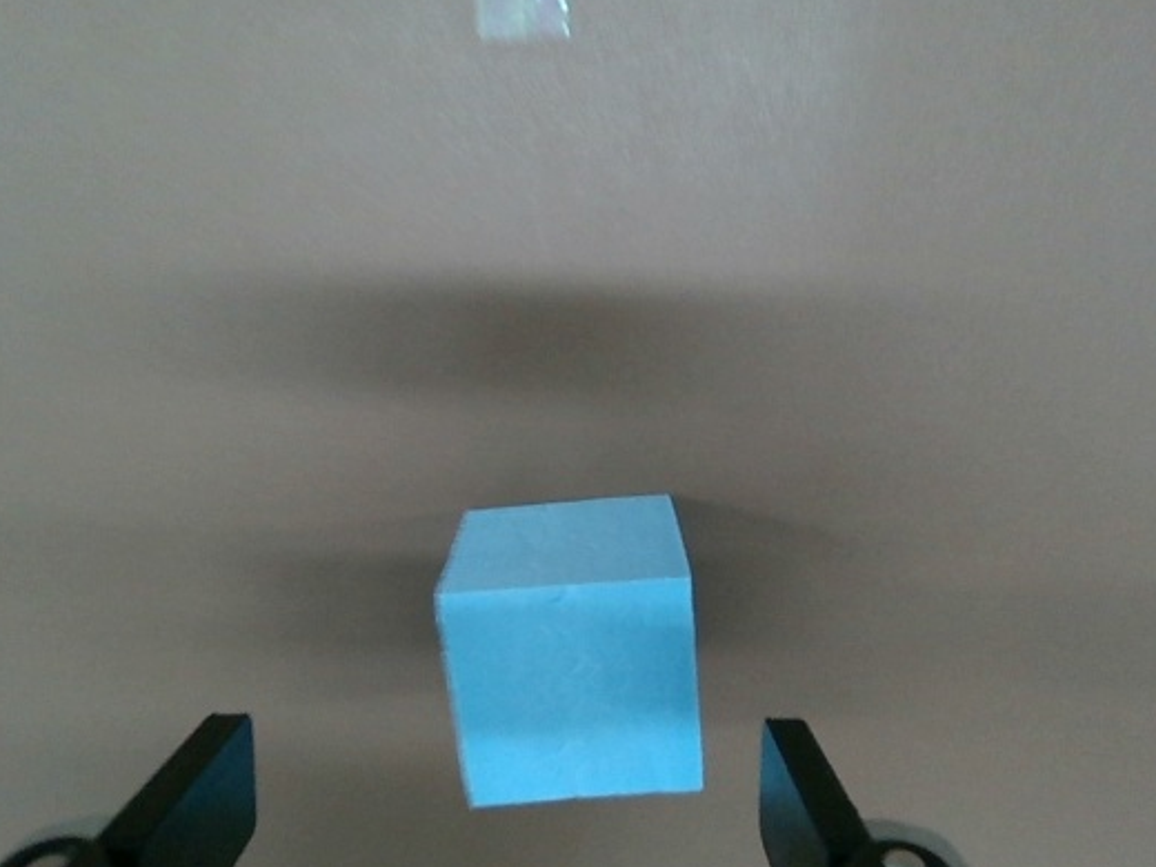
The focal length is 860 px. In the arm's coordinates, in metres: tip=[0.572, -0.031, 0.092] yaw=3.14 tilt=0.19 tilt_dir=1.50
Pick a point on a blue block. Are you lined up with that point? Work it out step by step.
Blue block: at (561, 599)
Going straight down, the gripper lands at: (520, 650)
Error right in the image ~ 0.010 m
Error up in the image ~ 0.012 m
Image right, in the arm's axes = (cos(yaw), sin(yaw)) = (cos(3.14), sin(3.14)) = (-1.000, 0.002)
Image up, in the arm's axes = (-sin(yaw), cos(yaw)) = (-0.002, -1.000)
Move = error right * image right + error up * image up = 0.010 * (-1.000, 0.002) + 0.012 * (-0.002, -1.000) = (-0.010, -0.012) m
Goal = tip + move = (0.572, -0.031) + (-0.010, -0.012) = (0.562, -0.043) m
Length of the move = sqrt((-0.010)**2 + (-0.012)**2) = 0.016 m
Lined up (within 0.02 m)? 0.016 < 0.02, so yes
